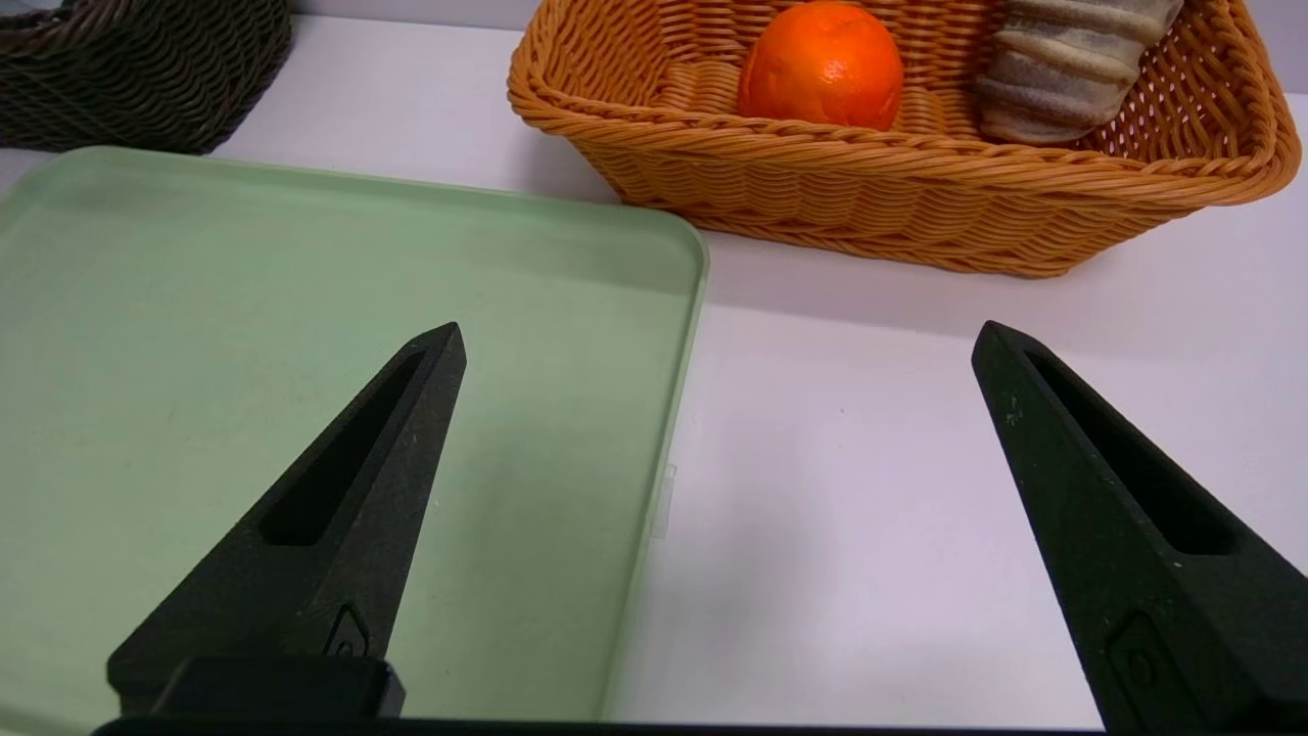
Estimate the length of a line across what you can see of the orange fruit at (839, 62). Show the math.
Actual size ≈ 6.7 cm
Opposite edges: (750, 54), (902, 69)
Size in the image = sqrt((902 - 750)^2 + (69 - 54)^2) = 153 px
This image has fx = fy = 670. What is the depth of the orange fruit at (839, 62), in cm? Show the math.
Depth = focal length * actual size / size in the image = 670 * 6.7 / 153 = 29.3 cm
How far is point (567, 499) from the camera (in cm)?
26.1
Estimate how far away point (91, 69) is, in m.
0.309
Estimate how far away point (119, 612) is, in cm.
24.4
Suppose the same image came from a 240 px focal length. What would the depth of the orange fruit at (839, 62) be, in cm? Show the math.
Depth = focal length * actual size / size in the image = 240 * 6.7 / 153 = 10.5 cm
